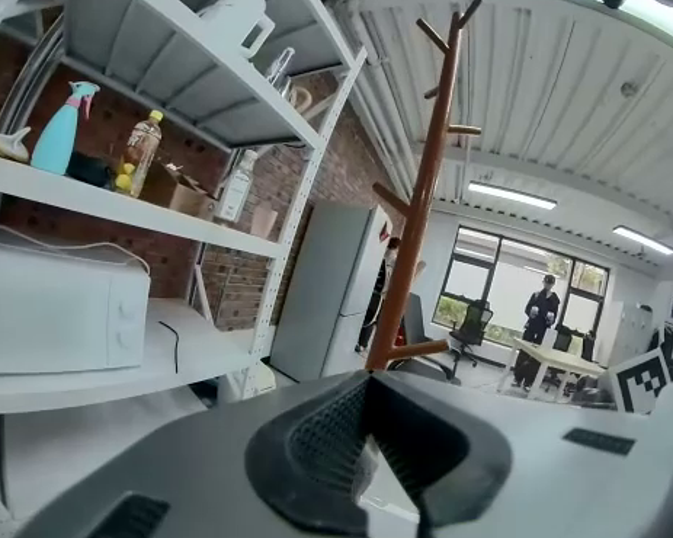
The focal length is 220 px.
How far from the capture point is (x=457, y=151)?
7.151ft

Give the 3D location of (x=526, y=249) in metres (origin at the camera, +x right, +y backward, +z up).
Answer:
(3.536, -3.201, 0.361)

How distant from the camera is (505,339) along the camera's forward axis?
325.0 centimetres

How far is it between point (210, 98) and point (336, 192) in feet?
4.946

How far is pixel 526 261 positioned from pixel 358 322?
365.7 centimetres

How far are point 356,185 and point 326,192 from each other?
0.556 metres

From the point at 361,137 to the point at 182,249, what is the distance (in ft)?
6.452

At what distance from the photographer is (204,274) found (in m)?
1.188

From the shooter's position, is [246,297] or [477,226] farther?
[477,226]

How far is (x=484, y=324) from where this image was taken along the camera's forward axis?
3.246 m

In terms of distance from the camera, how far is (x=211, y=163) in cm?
102.3

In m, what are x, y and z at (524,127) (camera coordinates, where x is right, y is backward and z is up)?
(1.789, -1.446, 1.405)

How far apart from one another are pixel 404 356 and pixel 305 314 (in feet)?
4.641

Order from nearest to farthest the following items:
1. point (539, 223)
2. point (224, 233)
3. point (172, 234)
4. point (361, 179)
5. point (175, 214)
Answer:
point (175, 214), point (224, 233), point (172, 234), point (361, 179), point (539, 223)

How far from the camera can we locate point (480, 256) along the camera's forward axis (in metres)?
3.535

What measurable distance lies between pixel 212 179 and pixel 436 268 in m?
3.716

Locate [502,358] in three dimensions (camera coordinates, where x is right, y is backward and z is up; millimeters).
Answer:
(2976, -3178, -1675)

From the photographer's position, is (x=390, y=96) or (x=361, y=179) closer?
(x=390, y=96)

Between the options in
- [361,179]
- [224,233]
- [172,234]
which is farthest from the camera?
[361,179]

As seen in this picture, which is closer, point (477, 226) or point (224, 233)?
point (224, 233)

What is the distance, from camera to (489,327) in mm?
3404

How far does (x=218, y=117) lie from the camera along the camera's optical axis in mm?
713

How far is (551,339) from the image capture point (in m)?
1.778
